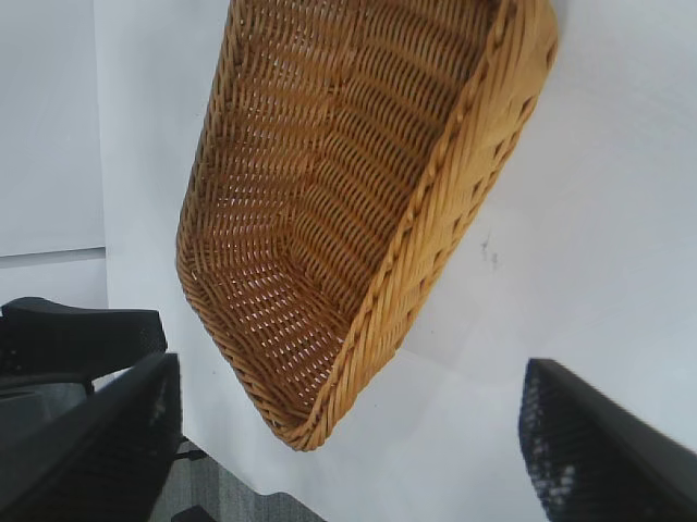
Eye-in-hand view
Which lies at a shorter distance from the camera: pixel <677, 196> or pixel <558, 265>? Tell me briefly.
Answer:
In the comparison between pixel <677, 196> and pixel <558, 265>, the closer to the camera is pixel <677, 196>.
Say how much deeper pixel <621, 83> sits than pixel <554, 498>. A rough figure will do. Tell me briefly.
Answer:
The range offset of pixel <621, 83> beyond pixel <554, 498> is 153 mm.
What's the as-the-crow-flies distance from pixel <677, 196> to pixel <171, 90>? A rough figure will do. Tell me briefly.
Answer:
The direct distance between pixel <677, 196> and pixel <171, 90> works out to 473 mm.
How far into the scene is pixel <135, 435>, counting from the camera? A rough figure will do. Tell me briefly.
Answer:
Pixel <135, 435> has a depth from the camera of 98 mm.
